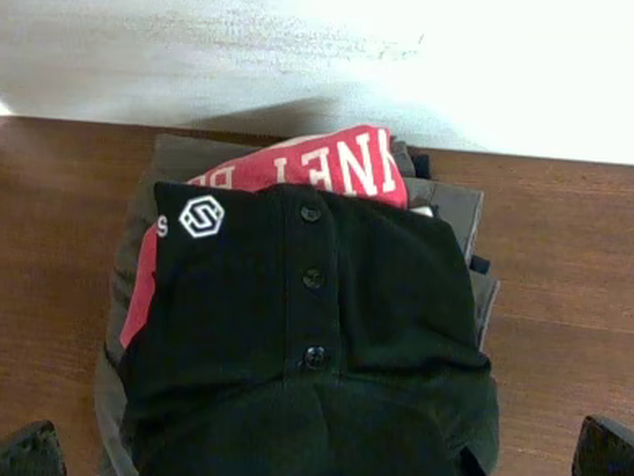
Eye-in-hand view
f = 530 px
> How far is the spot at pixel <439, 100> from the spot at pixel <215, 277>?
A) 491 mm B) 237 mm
B) 237 mm
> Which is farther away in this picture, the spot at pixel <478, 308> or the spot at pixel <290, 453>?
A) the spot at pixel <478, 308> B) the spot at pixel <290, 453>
A) the spot at pixel <478, 308>
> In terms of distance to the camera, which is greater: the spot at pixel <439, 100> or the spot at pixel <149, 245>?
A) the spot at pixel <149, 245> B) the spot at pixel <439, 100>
B) the spot at pixel <439, 100>
